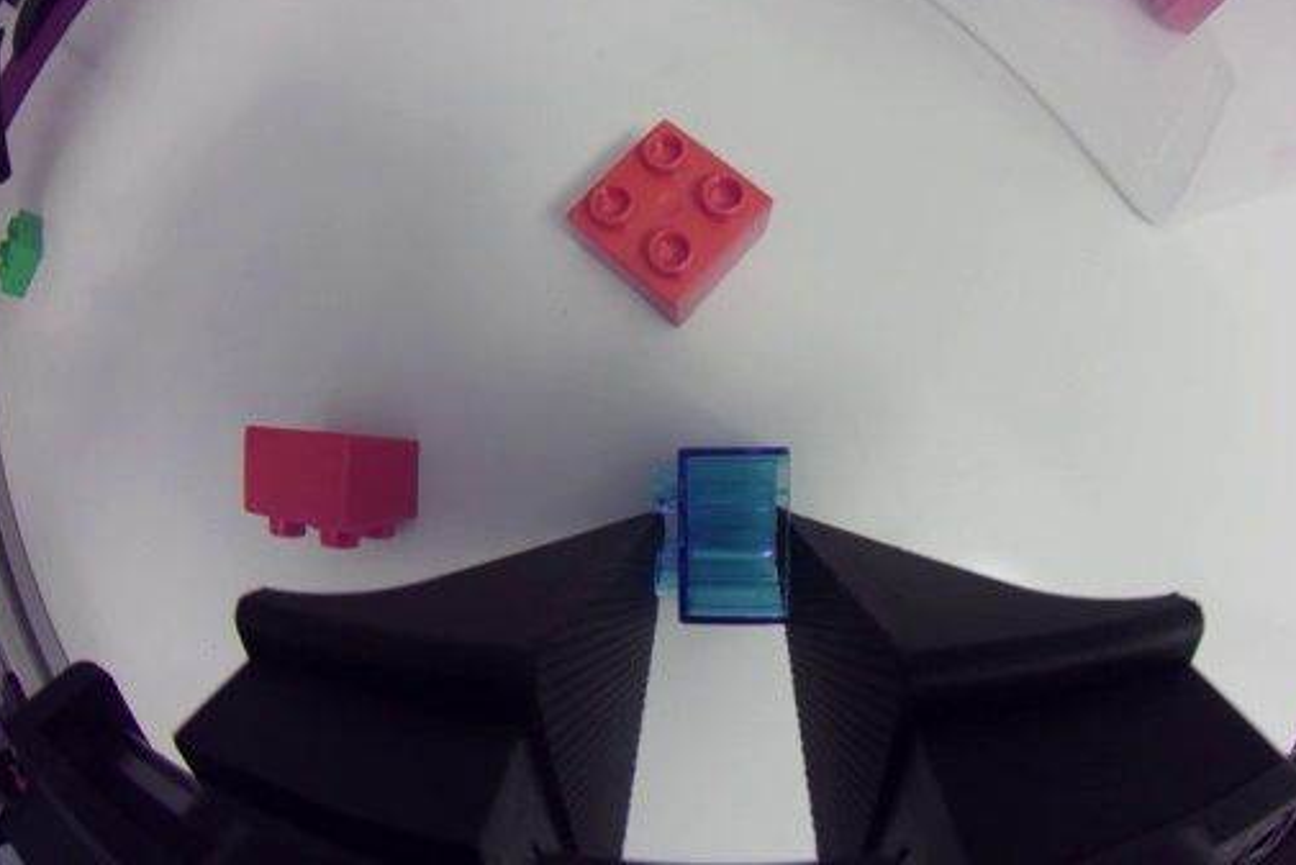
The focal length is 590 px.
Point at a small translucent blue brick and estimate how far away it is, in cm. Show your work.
Pixel: (732, 499)
Endpoints: (726, 450), (726, 622)
Apparent size = 622 - 450 = 172 px
Real size ~ 3.2 cm
Distance = focal length * real size / apparent size = 590 * 3.2 / 172 = 11.0 cm
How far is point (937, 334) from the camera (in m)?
0.136
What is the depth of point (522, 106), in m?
0.139
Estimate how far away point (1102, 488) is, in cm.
13.3
